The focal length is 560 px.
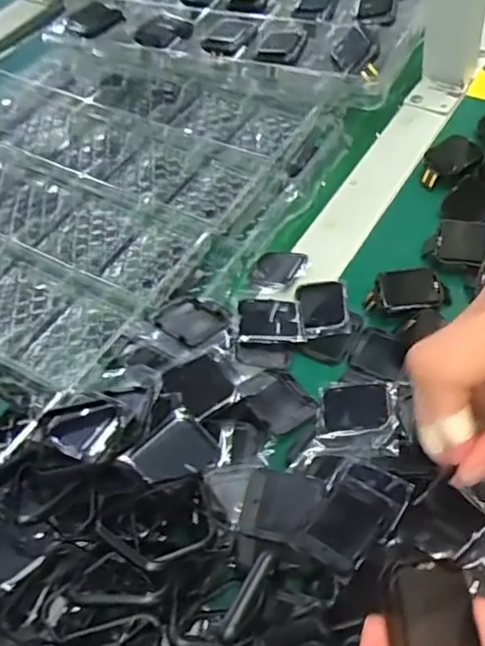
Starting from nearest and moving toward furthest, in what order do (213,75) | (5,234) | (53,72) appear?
(5,234)
(213,75)
(53,72)

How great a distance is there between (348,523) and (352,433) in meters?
0.055

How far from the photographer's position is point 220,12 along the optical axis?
51.8cm

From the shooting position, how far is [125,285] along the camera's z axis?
15.30 inches

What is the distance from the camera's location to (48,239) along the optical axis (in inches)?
16.78

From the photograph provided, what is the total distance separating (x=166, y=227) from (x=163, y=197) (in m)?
0.033

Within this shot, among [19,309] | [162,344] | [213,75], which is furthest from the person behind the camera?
[213,75]

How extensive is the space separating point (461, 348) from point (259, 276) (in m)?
0.222

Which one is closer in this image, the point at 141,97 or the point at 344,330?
the point at 344,330

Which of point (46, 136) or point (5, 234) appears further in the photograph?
point (46, 136)

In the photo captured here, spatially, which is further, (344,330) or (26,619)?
(344,330)

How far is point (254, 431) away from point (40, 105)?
354 mm

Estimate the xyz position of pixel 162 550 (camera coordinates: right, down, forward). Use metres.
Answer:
(-0.037, 0.112, 0.279)

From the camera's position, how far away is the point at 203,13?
52.5cm

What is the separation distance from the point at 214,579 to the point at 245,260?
216 mm

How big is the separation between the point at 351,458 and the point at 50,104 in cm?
39.7

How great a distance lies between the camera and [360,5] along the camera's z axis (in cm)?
47.1

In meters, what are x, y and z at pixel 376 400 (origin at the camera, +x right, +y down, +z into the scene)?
(0.076, 0.044, 0.304)

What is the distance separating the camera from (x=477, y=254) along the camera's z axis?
0.344 m

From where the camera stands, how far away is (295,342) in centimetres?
34.2

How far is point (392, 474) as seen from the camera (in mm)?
265

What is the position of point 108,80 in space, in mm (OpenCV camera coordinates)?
(-105, -202, 526)

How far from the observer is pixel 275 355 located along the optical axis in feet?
1.125
